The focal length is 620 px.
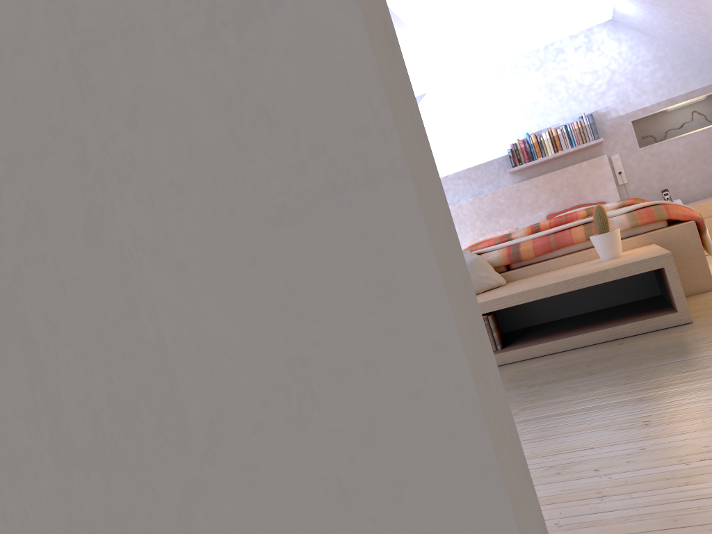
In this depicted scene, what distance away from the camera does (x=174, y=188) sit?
40.6 inches

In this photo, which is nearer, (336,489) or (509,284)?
(336,489)

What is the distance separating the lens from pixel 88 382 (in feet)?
3.72

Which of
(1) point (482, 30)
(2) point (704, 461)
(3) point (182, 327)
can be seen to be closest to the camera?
(3) point (182, 327)

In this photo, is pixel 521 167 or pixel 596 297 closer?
pixel 596 297

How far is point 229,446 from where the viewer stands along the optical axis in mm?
1042

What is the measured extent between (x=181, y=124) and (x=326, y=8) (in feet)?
1.00

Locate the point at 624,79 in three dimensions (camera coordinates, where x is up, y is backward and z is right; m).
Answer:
(1.78, -5.85, 2.54)

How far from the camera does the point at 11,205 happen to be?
3.80 feet

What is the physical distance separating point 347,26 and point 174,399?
2.23 ft

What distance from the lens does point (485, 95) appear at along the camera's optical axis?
630cm

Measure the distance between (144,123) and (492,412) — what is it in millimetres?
740

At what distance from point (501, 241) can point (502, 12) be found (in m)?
1.97

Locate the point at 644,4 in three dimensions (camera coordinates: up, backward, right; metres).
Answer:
(2.15, -5.06, 2.37)

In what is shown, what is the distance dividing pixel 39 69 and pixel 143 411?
0.64 metres

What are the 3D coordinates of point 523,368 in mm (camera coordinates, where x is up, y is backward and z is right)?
(-436, -2641, 716)

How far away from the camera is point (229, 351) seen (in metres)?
1.03

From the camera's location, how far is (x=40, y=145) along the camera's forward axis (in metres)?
1.12

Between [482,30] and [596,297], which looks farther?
[482,30]

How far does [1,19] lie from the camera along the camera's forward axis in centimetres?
112

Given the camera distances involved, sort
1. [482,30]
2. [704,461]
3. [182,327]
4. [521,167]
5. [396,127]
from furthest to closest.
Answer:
[521,167], [482,30], [704,461], [182,327], [396,127]

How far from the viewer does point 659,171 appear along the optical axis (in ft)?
19.1

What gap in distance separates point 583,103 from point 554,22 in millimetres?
839
